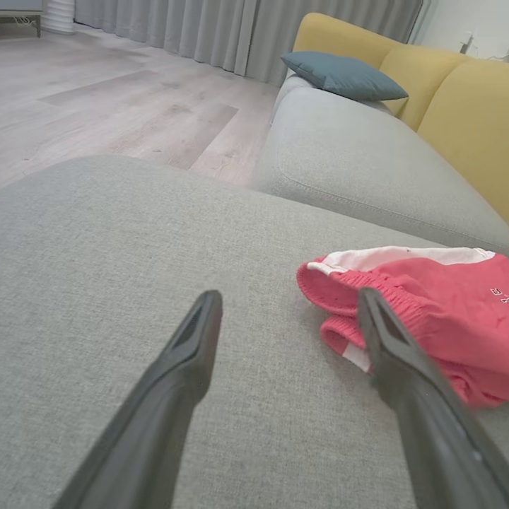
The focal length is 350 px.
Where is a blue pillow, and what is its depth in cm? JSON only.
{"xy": [346, 76], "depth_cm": 152.6}
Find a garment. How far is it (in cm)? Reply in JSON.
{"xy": [483, 301], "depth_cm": 29.6}
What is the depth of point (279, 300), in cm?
26.4
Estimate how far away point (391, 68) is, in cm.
217.5
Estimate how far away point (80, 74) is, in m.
1.885
